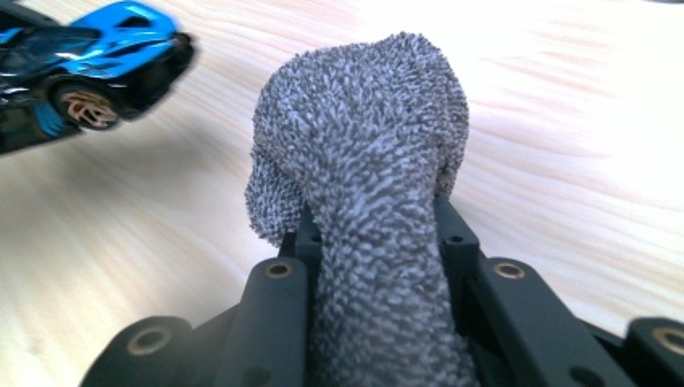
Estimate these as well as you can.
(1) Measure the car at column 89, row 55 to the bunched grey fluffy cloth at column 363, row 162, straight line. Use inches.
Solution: approximately 4.9 inches
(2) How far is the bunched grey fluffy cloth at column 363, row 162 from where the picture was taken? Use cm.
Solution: approximately 7.4 centimetres
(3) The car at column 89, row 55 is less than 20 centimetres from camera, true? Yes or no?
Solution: yes
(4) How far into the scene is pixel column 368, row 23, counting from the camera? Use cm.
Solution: approximately 24.3 centimetres
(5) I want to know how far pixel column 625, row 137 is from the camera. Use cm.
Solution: approximately 15.7 centimetres
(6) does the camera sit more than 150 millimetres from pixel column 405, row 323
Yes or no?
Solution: no
